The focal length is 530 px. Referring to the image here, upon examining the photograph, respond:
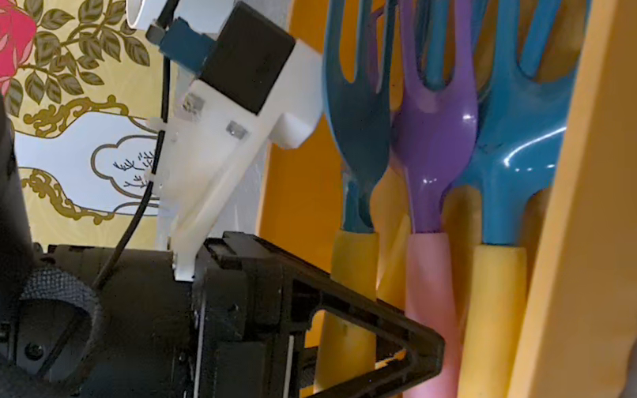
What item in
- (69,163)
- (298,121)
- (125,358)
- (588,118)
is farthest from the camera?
(69,163)

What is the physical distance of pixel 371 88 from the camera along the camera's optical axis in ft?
0.753

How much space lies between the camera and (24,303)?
6.06 inches

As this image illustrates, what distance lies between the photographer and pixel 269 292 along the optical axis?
17.4 centimetres

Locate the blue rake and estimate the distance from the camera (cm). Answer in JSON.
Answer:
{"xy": [360, 81], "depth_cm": 22.4}

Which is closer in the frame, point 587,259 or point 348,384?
point 587,259

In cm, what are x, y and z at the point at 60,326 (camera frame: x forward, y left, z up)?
(15.8, 8.3, -3.9)

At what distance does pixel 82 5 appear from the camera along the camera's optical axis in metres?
0.636

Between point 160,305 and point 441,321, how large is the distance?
0.382 ft

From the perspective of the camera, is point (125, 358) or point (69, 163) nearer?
point (125, 358)

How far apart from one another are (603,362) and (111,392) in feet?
0.510

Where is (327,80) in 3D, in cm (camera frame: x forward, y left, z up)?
(20.1, -0.1, 4.0)

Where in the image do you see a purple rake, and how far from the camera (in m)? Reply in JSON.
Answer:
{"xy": [434, 130], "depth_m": 0.230}

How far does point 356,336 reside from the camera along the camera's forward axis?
0.718 feet

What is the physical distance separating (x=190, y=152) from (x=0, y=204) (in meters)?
0.077

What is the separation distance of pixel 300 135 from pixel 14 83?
1.826ft

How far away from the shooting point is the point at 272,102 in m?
0.193

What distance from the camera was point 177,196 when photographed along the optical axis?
19.0cm

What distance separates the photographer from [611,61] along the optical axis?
0.495 ft
